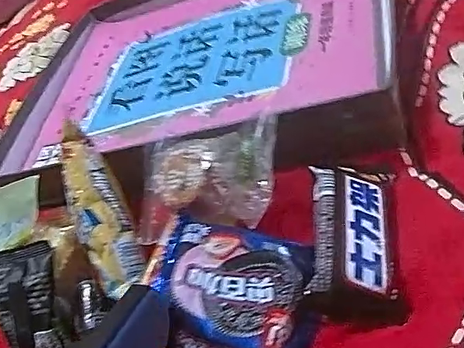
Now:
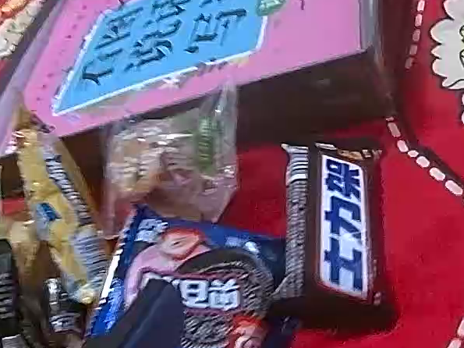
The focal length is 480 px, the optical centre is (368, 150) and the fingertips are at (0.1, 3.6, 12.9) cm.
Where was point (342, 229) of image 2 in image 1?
[364, 236]
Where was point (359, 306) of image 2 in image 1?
[379, 300]
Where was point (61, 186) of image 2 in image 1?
[104, 195]
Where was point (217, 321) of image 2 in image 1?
[253, 313]
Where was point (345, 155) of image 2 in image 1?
[364, 177]
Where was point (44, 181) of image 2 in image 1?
[88, 189]
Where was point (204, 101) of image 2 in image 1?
[241, 126]
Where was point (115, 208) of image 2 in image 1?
[157, 216]
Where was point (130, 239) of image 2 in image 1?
[175, 241]
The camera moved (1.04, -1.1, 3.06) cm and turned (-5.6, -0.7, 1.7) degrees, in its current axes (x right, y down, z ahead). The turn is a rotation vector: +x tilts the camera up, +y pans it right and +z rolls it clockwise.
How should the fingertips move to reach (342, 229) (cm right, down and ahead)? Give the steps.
Same point in image 1: (364, 236)
Lens distortion: small
With the camera's turn undone = (364, 236) rotated by (5.6, 0.7, -1.7) degrees = (372, 188)
Shift in y = 188 - 229 = -41 px
Pixels from centre = 188 - 150 = 38 px
Depth = (focal length * move down - pixels from centre * move ahead) / shift = (480 * (-1.1) - 38 * 3.06) / (-41) = (-528 - 116.28) / (-41) = -644.28 / (-41) = 15.7 cm
Right of the camera = (x - centre x) * depth / focal length = (342 - 368) * 15.7 / 480 = -0.9 cm
Down from the camera = (y - centre y) * depth / focal length = (229 - 150) * 15.7 / 480 = 2.6 cm
Offset = (right, down, depth) - fingertips = (-0.9, 2.6, 15.7) - (0.1, 3.6, 12.9) = (-1.0, -1.0, 2.8) cm
Between the fingers? no
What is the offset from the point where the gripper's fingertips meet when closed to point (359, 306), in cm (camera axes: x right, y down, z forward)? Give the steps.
Same point in image 1: (379, 300)
Lens distortion: small
With the camera's turn undone = (379, 300) rotated by (5.6, 0.7, -1.7) degrees = (388, 249)
Shift in y = 249 - 306 = -57 px
Pixels from centre = 249 - 150 = 99 px
Depth = (focal length * move down - pixels from centre * move ahead) / shift = (480 * (-1.1) - 99 * 3.06) / (-57) = (-528 - 302.94) / (-57) = -830.94 / (-57) = 14.6 cm
Right of the camera ≈ -0.3 cm
Down from the camera ≈ 4.9 cm
Offset = (right, down, depth) - fingertips = (-0.3, 4.9, 14.6) - (0.1, 3.6, 12.9) = (-0.4, 1.3, 1.7) cm
Between the fingers? maybe
